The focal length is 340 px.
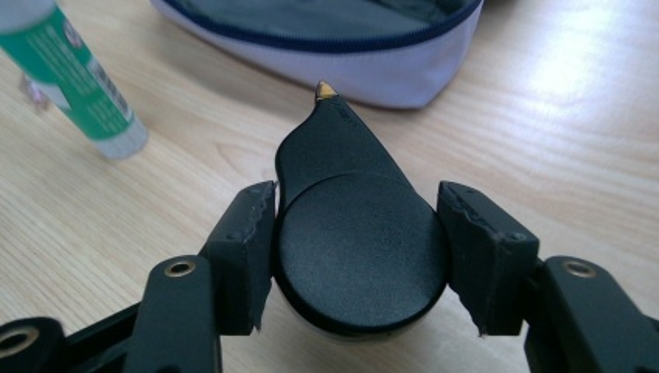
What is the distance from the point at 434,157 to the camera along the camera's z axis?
16.6cm

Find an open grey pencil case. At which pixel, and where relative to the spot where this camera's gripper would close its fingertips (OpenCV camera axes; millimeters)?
[373,62], offset (11, -62, 39)

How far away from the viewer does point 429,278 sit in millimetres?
80

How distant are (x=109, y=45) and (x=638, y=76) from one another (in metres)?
0.332

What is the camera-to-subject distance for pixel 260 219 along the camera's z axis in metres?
0.079

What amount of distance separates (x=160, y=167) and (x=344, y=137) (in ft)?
0.352

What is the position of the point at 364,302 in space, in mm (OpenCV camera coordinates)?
(8, 26, 76)

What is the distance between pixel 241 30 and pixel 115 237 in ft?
0.386

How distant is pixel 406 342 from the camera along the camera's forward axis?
0.122 meters

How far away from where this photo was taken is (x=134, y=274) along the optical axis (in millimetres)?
141

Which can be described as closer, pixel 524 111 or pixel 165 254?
pixel 165 254

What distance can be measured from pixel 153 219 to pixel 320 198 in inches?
4.05

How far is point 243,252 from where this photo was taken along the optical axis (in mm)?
67

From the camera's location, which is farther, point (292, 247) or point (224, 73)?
point (224, 73)

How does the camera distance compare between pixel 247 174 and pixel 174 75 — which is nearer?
pixel 247 174

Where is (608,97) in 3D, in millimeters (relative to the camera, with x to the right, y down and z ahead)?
(152, -49, 183)

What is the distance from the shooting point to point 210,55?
22.1 centimetres

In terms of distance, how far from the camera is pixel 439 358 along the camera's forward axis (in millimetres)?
118
